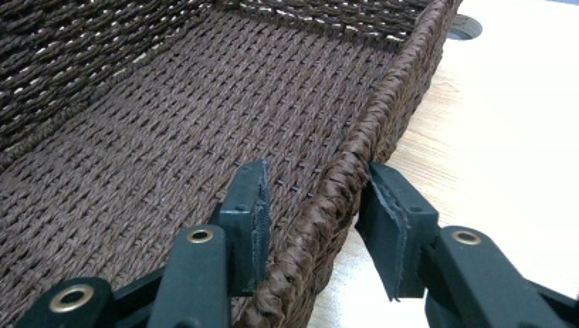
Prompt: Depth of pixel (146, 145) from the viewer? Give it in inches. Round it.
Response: 9in

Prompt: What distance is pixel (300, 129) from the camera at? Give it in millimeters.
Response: 231mm

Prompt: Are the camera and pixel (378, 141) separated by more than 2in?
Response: yes

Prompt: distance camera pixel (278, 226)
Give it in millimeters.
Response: 188mm

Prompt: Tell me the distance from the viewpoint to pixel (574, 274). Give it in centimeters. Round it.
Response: 17cm

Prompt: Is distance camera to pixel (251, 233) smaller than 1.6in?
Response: no

